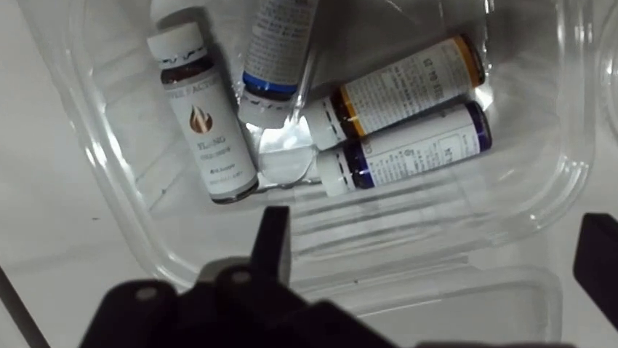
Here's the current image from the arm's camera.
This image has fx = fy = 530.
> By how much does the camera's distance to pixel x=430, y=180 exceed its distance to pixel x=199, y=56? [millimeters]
Approx. 39 millimeters
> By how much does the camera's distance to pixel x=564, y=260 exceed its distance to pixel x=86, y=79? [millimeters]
Approx. 40 millimeters
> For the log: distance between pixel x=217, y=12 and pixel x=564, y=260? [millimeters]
Approx. 218 millimeters
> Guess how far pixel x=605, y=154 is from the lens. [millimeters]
Approx. 259 millimeters
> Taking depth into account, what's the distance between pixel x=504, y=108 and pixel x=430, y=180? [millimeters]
Approx. 49 millimeters
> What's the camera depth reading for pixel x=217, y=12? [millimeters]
Approx. 232 millimeters
